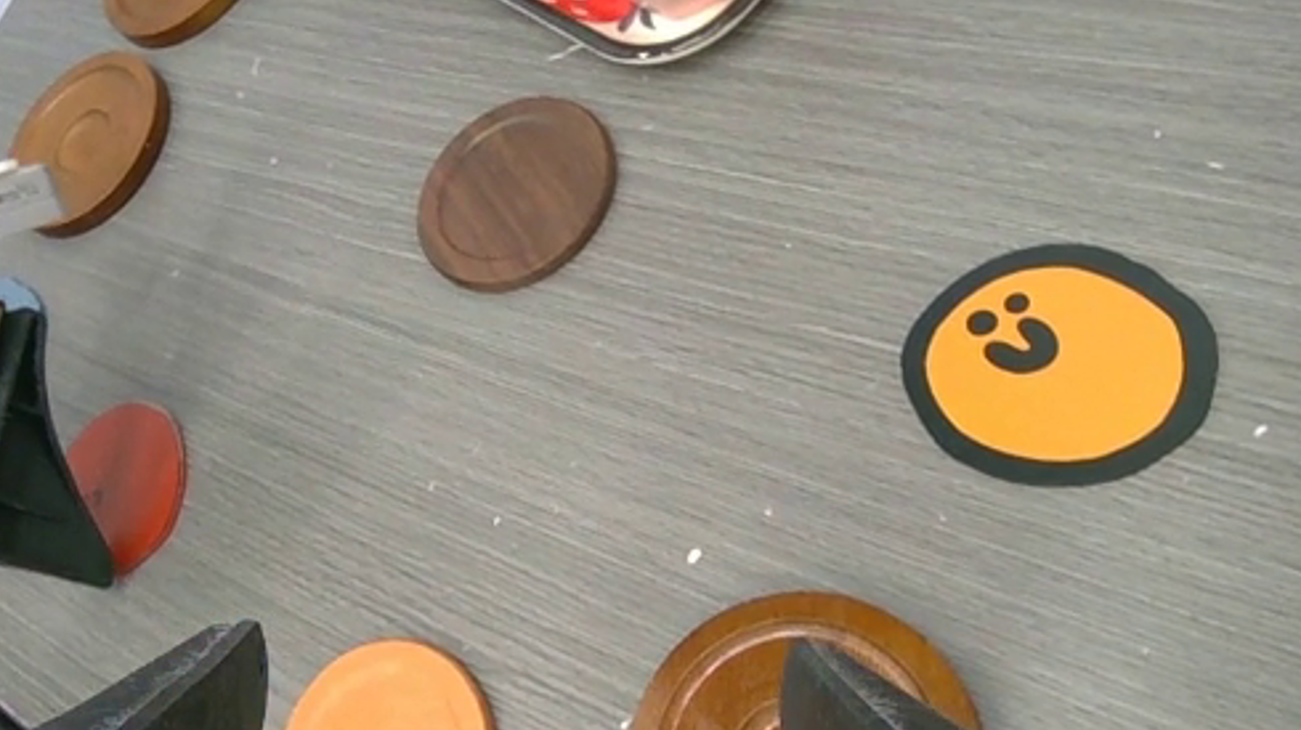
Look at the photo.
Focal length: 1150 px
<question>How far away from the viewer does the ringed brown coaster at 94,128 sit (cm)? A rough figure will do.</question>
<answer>62 cm</answer>
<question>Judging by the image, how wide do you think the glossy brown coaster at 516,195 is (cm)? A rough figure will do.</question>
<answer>9 cm</answer>
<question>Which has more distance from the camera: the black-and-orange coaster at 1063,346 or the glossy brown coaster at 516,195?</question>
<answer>the glossy brown coaster</answer>
